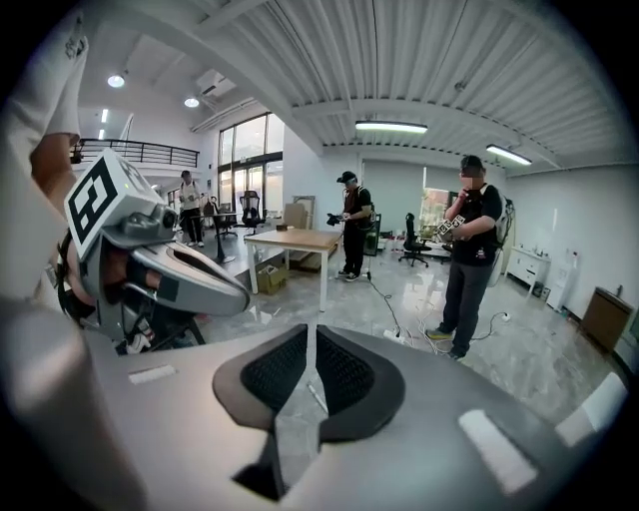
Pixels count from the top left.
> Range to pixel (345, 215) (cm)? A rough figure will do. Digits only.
213
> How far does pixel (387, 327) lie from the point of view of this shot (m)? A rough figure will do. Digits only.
1.37
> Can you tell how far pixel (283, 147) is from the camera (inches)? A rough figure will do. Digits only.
163
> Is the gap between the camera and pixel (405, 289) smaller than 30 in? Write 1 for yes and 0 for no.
0
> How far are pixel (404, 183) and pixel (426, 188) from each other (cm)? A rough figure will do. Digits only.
67
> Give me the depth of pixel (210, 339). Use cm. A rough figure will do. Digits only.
109
